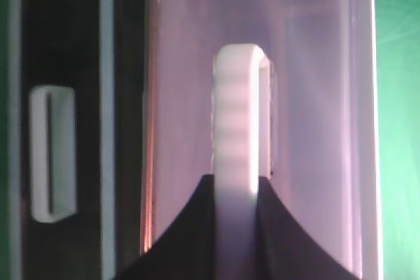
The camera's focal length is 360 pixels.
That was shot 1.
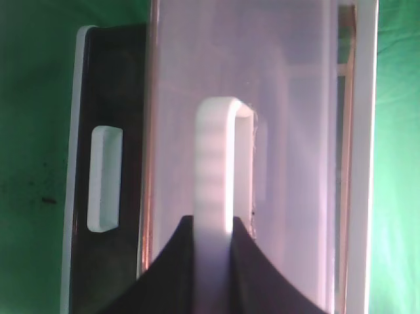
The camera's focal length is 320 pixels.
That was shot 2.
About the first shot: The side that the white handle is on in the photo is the left.
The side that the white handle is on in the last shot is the left.
